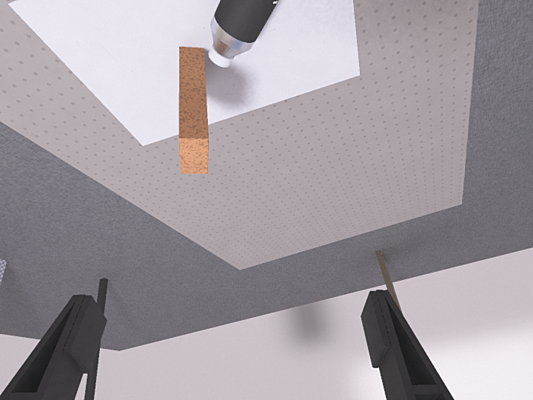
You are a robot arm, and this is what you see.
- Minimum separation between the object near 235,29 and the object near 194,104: 11 mm
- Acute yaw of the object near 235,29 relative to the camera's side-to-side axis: 60 deg
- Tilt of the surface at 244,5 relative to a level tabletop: 23 deg
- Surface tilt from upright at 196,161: 90 deg
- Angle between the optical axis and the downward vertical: 58 deg
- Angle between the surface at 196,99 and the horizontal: 90 deg
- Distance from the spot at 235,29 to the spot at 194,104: 94 mm
